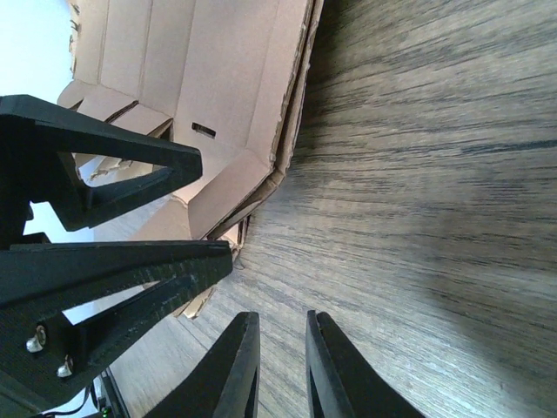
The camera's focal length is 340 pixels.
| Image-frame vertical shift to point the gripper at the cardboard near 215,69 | up |
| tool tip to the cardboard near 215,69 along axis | 14.2 cm |
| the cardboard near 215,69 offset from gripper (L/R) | left: 3.9 cm |
